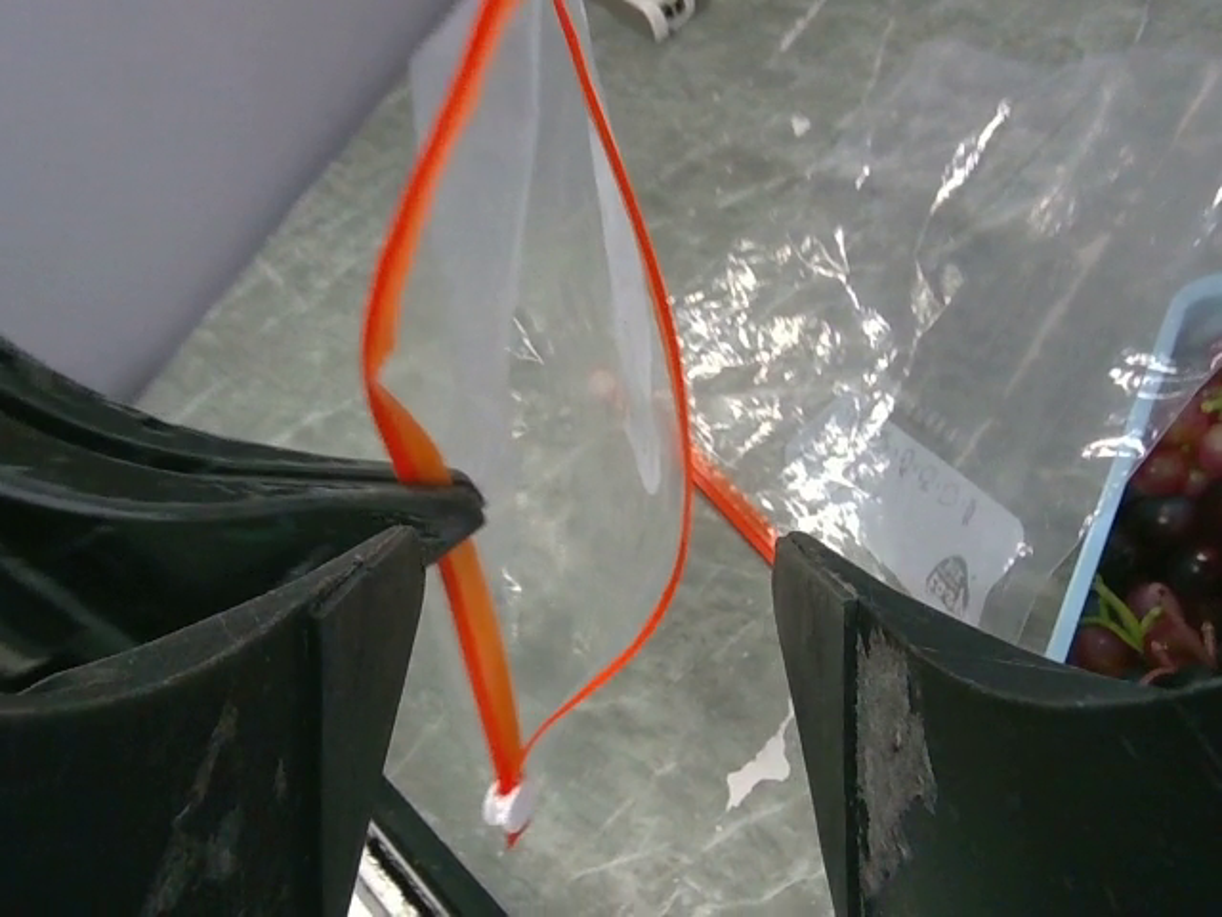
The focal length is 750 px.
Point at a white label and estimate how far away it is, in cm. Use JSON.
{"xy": [936, 530], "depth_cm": 33.9}
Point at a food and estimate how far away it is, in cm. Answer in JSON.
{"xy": [1152, 635], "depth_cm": 26.3}
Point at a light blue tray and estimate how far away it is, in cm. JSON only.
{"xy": [1190, 329], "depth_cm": 26.0}
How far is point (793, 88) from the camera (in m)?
0.459
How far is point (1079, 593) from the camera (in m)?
0.241
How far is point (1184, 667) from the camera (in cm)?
24.2
